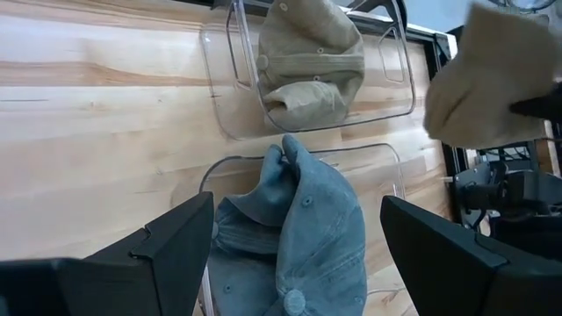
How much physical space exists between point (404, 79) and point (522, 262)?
58.2 centimetres

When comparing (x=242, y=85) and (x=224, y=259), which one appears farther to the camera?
(x=242, y=85)

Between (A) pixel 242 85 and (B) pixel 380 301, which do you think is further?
(B) pixel 380 301

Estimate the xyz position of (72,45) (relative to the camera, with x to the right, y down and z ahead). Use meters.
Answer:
(-0.186, -0.102, 0.248)

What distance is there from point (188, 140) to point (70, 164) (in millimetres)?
105

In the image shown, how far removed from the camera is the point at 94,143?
9.87 inches

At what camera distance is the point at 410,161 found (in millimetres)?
558

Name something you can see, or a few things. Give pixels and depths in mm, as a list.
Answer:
- blue hat (307,237): 214 mm

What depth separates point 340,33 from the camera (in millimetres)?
315

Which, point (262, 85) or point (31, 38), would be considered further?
point (262, 85)

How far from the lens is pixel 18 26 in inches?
8.96

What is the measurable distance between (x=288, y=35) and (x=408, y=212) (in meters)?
0.28

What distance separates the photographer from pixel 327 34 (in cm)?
31.2

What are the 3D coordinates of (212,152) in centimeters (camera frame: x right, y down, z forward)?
(-7.9, -0.9, 31.6)

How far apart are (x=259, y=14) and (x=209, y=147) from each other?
7.15 inches

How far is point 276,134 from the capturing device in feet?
1.22

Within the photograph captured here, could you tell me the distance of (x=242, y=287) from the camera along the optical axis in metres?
0.29

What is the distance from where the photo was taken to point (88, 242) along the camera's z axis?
240 millimetres
